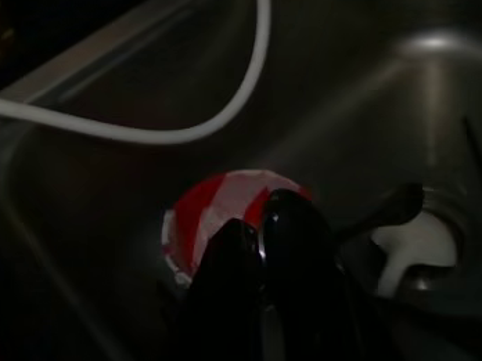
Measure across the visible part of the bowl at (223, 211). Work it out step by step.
Physical size ≈ 12.2 cm
Endpoints: (163, 254), (276, 174)
Apparent size = sqrt((276 - 163)^2 + (254 - 174)^2) = 138 px
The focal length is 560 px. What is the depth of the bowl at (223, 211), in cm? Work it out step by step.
Distance = focal length * physical size / apparent size = 560 * 12.2 / 138 = 49.5 cm
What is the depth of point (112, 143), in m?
0.439
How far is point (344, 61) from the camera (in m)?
0.582
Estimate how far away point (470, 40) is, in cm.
58.5
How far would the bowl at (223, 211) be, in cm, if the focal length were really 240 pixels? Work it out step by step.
Distance = focal length * physical size / apparent size = 240 * 12.2 / 138 = 21.2 cm
